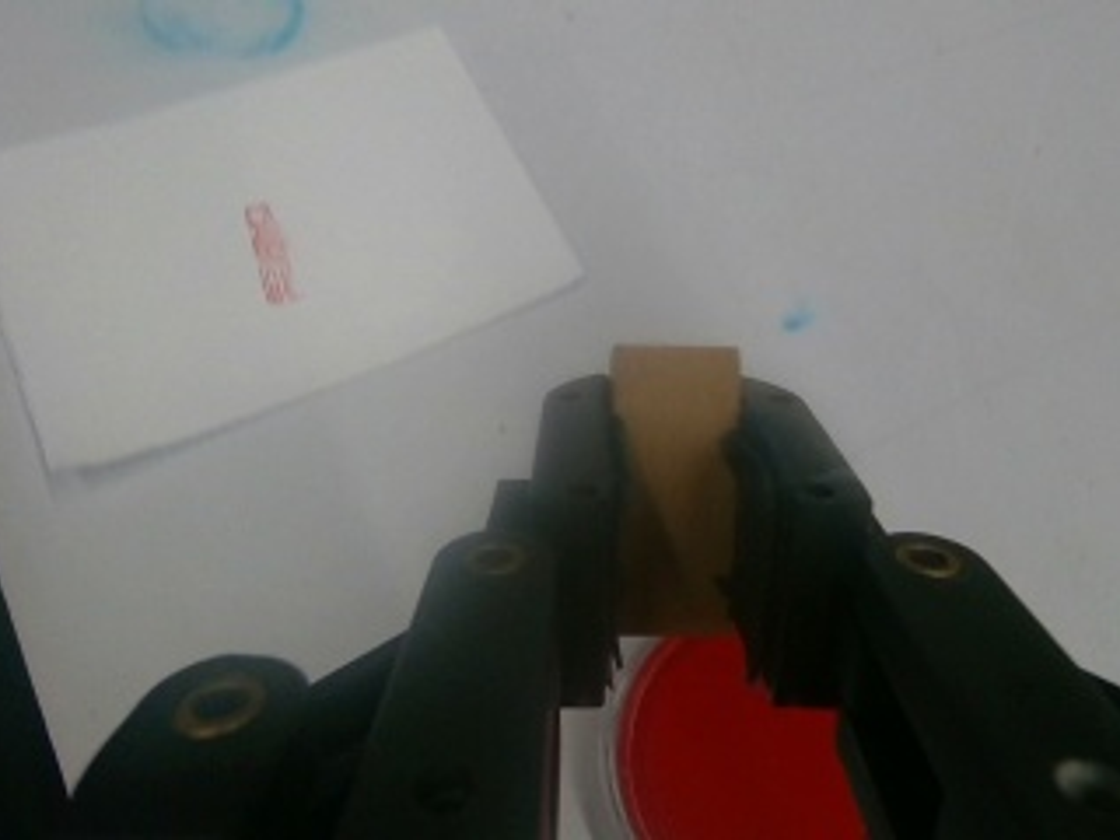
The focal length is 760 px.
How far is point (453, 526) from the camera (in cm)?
20.4
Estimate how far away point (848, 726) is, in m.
0.074
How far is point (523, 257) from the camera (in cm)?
23.2
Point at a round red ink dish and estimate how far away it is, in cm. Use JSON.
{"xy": [726, 761], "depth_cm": 18.7}
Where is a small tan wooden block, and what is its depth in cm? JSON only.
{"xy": [673, 383], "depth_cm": 9.3}
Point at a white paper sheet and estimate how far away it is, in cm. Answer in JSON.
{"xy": [243, 243], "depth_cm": 21.8}
